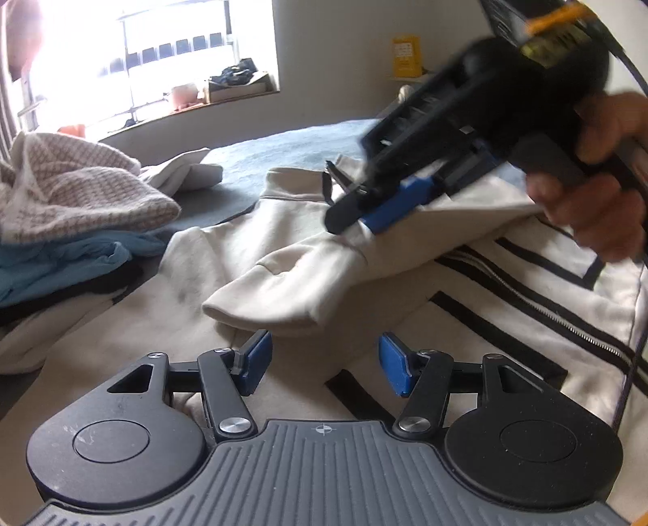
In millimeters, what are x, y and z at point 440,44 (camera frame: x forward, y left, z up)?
(1582, -794, 1542)

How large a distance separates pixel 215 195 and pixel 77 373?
364 millimetres

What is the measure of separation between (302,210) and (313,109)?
1.438 m

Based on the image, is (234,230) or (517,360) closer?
(517,360)

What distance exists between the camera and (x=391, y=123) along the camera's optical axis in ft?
0.368

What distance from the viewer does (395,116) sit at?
0.358 feet

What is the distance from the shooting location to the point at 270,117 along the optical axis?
4.850 feet

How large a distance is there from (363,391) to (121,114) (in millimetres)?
2339

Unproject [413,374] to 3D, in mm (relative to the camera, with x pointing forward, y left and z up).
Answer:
(96, -30, -37)

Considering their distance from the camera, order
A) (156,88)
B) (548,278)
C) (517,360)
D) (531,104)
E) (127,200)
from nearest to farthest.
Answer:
(531,104) → (517,360) → (548,278) → (127,200) → (156,88)

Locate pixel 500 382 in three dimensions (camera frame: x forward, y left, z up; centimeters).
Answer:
(7.4, -5.2, -3.4)

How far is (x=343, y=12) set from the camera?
1292mm

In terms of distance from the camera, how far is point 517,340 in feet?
0.599

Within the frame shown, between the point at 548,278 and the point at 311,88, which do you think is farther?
the point at 311,88

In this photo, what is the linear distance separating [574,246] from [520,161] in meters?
0.258

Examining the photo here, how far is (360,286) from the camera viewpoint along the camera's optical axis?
240 millimetres

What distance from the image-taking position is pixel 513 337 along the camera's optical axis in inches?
7.29

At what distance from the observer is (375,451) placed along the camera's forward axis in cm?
5.4

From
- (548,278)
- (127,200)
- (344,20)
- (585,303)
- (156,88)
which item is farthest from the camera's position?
(156,88)

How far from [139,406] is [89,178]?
0.421 meters

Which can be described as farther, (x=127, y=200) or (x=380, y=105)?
(x=380, y=105)

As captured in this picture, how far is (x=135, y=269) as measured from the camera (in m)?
0.282

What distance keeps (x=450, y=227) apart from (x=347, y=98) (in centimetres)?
164.1
